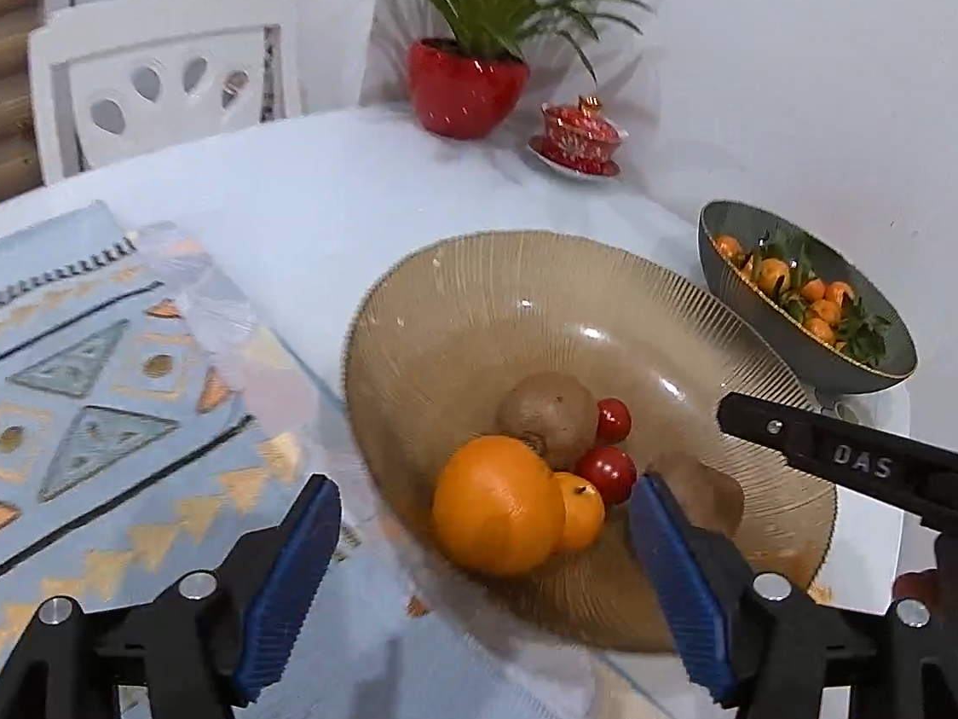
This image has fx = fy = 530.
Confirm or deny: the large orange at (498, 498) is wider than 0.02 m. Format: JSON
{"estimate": true}
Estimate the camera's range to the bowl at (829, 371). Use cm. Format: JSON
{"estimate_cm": 35.4}
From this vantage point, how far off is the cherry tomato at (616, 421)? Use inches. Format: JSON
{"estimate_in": 11.9}
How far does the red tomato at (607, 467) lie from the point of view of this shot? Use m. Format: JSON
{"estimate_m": 0.263}
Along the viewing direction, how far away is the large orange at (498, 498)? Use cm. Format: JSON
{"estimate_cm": 19.3}
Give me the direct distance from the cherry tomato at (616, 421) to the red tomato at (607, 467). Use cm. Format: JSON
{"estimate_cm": 4.5}
